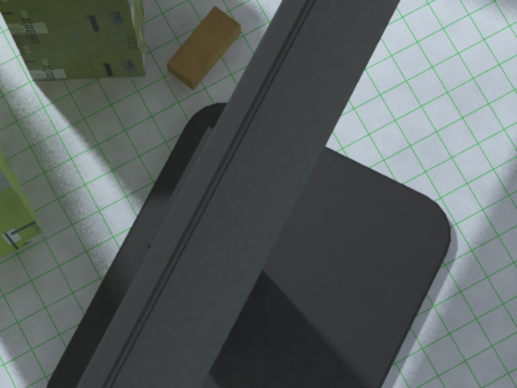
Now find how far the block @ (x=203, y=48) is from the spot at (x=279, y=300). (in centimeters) 15.6 centimeters.
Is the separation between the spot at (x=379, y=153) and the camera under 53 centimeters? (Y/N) N.
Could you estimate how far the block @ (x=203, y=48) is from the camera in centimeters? 95.5 centimeters.
